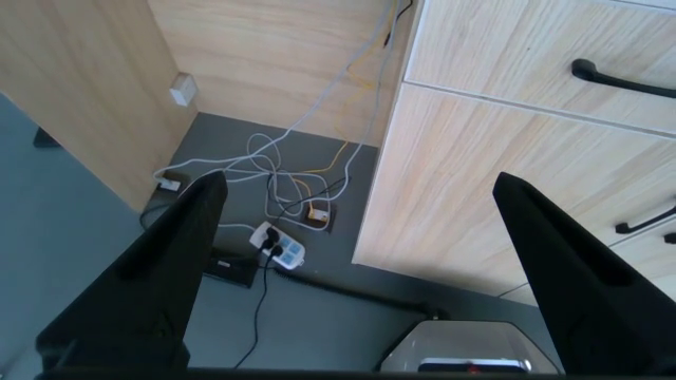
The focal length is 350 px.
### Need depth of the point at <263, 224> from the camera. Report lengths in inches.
approximately 40.0 in

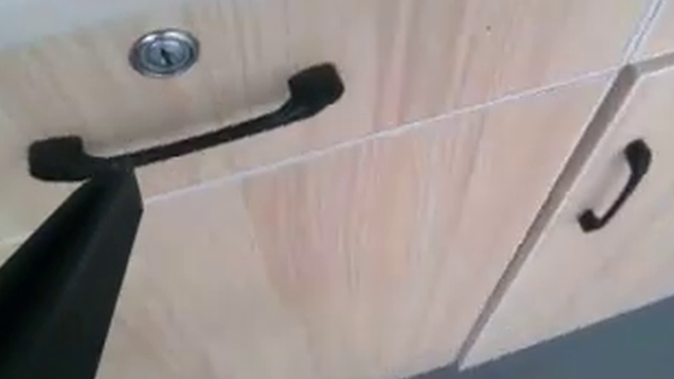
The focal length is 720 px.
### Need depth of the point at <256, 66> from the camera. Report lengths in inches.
approximately 11.1 in

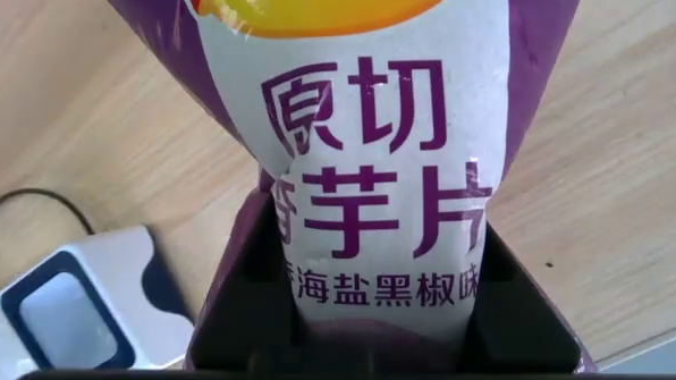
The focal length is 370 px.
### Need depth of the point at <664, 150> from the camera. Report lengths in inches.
approximately 8.1 in

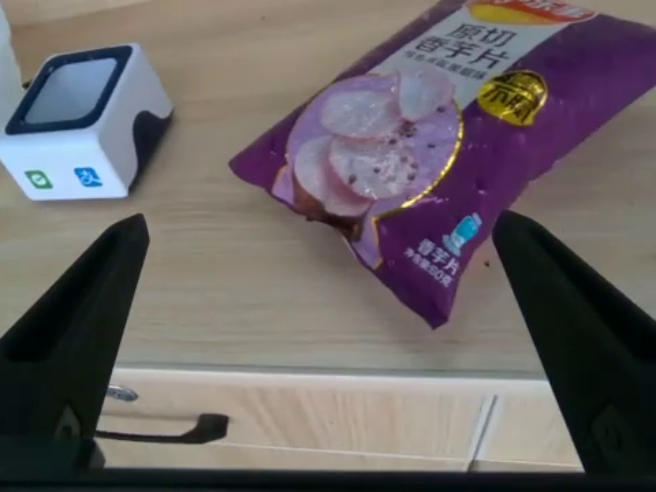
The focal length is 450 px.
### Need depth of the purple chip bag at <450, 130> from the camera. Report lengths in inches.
approximately 8.9 in

